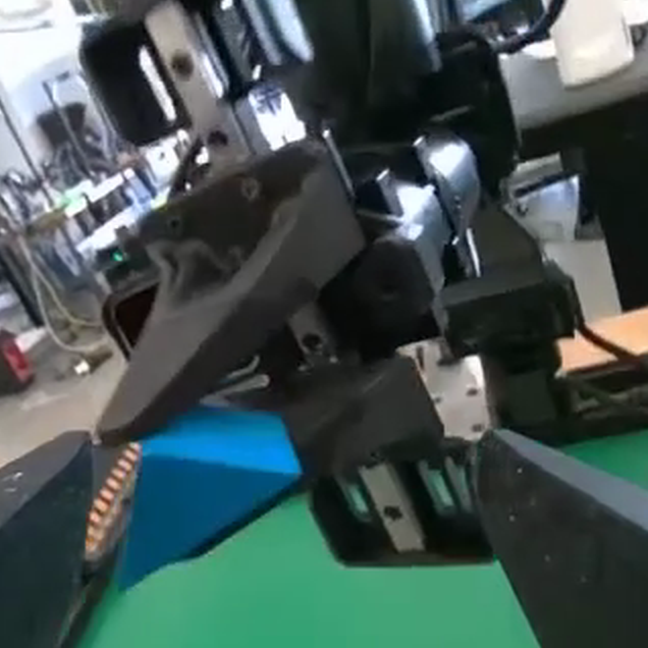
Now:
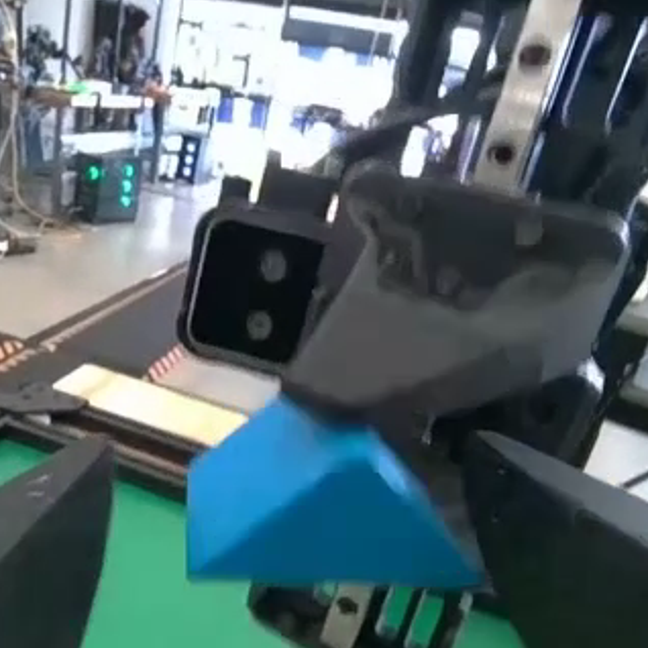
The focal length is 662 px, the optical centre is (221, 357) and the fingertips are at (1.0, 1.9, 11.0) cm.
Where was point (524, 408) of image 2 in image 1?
[375, 288]
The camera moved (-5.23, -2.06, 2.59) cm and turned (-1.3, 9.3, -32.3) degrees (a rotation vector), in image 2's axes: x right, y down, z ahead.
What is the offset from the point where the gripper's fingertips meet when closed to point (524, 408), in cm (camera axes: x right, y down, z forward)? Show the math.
Match in image 1: (375, 288)
Lens distortion: small
Corrected for the turn = (375, 288) rotated by (1.3, -9.3, 32.3) degrees = (287, 337)
Disparity in x = 287 - 524 = -237 px
Pixels from centre = 287 - 221 = 66 px
Depth = (focal length · move right - pixels from centre · move ahead) / disparity = (662 · (-5.23) - 66 · 2.59) / (-237) = (-3462.26 - 170.94) / (-237) = -3633.2 / (-237) = 15.3 cm
Right of the camera = (x - centre x) · depth / focal length = (524 - 221) · 15.3 / 662 = 7.0 cm
Down from the camera = (y - centre y) · depth / focal length = (408 - 357) · 15.3 / 662 = 1.2 cm
From the fingertips = (right, down, depth) - fingertips = (7.0, 1.2, 15.3) - (1.0, 1.9, 11.0) = (6.0, -0.7, 4.3) cm
If I closed now, would that point be between the fingertips? no
